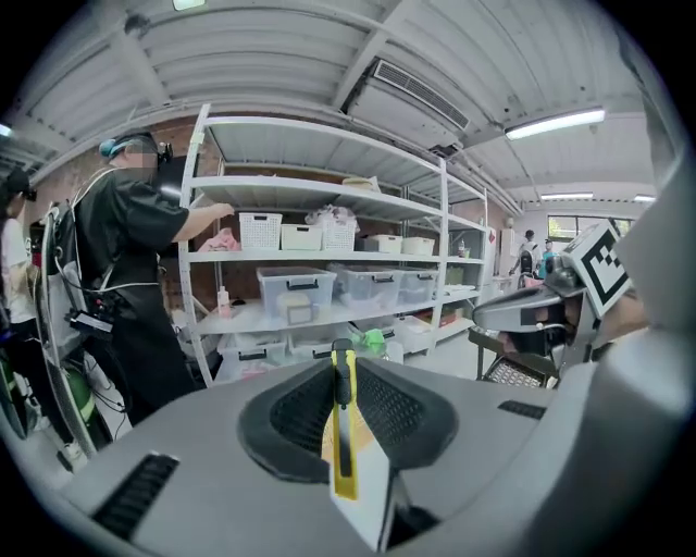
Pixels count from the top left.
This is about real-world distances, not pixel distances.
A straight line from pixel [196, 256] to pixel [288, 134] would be 99.4 cm long.
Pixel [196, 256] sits 70.6 cm from the camera.
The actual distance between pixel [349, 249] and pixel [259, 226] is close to 59.8 cm.
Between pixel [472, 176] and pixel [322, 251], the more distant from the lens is pixel [472, 176].
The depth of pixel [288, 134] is 87.8 cm.
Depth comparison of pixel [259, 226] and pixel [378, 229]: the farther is pixel [378, 229].
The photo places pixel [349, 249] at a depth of 112.8 cm.
